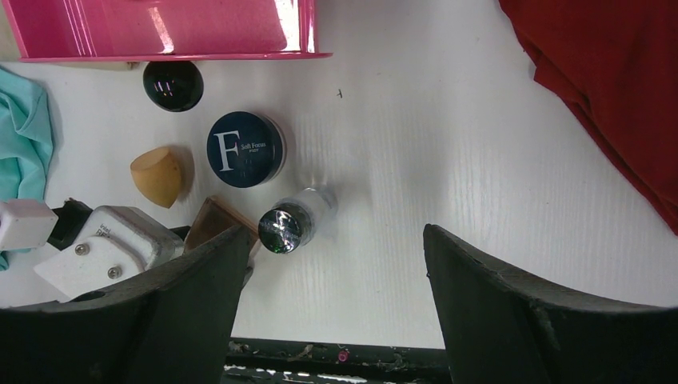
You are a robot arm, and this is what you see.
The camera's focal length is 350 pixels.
Check the distance from my fingertips to the red cloth near column 599, row 43.
(A) 34.1 cm
(B) 21.7 cm
=> (B)
How much more forward travel do the fingers need to be level with the bottle near column 302, row 212?
(A) 2.9 cm
(B) 5.1 cm
(C) 9.1 cm
=> (B)
fingertips to the pink plastic drawer near column 66, row 30, forward component along the gripper's axis only?
(A) 6.5 cm
(B) 1.8 cm
(C) 3.4 cm
(D) 12.3 cm
=> (D)
To center the gripper on the bottle near column 302, row 212, go left or right?
(A) left
(B) right
=> (A)
Sideways move to line up with the pink plastic drawer near column 66, row 30, please.
(A) left by 16.0 cm
(B) right by 16.0 cm
=> (A)
